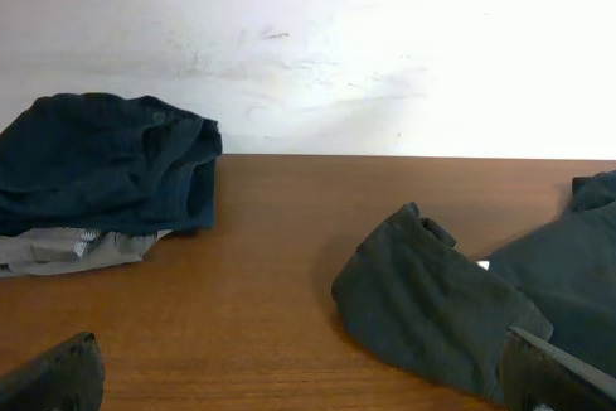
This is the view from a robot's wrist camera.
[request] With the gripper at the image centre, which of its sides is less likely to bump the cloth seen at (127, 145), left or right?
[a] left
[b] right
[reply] [b] right
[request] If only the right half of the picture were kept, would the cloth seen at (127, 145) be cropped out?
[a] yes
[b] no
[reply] [a] yes
